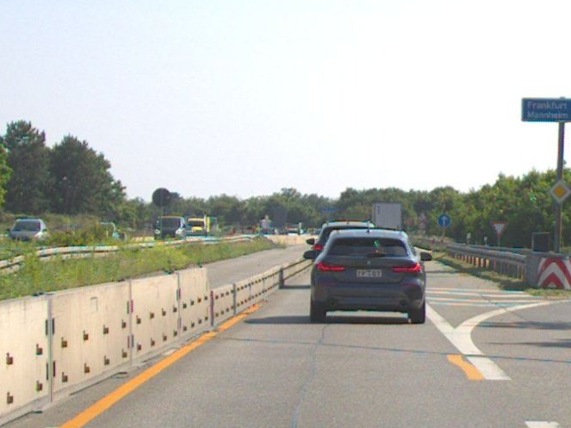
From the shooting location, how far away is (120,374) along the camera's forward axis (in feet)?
84.7

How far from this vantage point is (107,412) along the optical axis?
22.4m

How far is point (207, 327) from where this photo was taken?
3555 centimetres

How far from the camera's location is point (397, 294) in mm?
43891

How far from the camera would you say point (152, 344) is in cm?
2889
